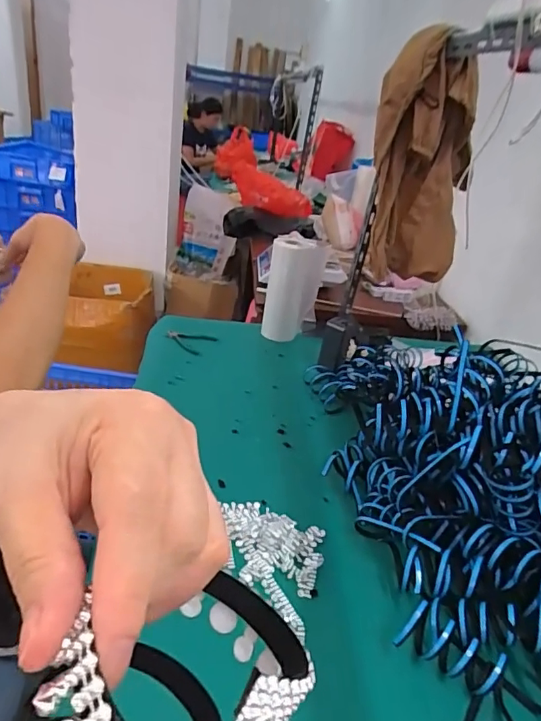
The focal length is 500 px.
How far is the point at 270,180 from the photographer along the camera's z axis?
2727mm

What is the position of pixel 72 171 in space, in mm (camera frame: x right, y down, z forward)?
(-971, -932, 2444)

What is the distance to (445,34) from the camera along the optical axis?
867 millimetres

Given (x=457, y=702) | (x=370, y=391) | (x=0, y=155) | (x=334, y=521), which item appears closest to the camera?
(x=457, y=702)

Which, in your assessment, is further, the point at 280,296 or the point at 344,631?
the point at 280,296

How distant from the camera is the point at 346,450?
0.887 meters

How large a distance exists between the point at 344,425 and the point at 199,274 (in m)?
1.900

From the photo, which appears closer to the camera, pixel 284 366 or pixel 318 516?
pixel 318 516

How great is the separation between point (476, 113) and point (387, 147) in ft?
0.563

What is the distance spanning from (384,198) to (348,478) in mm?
601

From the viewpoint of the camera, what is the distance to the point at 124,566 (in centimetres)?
13.3

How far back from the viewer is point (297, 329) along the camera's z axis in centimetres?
138.9

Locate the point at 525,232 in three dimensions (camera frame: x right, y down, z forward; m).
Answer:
(0.622, -0.311, 1.213)

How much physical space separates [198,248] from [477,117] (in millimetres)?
2137

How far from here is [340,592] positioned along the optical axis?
662 mm

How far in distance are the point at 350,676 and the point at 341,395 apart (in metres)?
0.563

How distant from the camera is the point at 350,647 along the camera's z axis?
608 millimetres

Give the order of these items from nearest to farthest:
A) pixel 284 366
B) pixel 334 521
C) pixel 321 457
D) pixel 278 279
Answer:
pixel 334 521 < pixel 321 457 < pixel 284 366 < pixel 278 279

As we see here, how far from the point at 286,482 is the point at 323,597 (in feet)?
0.751

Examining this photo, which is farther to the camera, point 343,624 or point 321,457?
point 321,457

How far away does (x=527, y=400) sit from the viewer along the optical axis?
722 millimetres

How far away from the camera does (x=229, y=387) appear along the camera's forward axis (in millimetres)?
1056

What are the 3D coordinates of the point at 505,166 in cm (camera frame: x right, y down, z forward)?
(48.4, -40.1, 102.6)
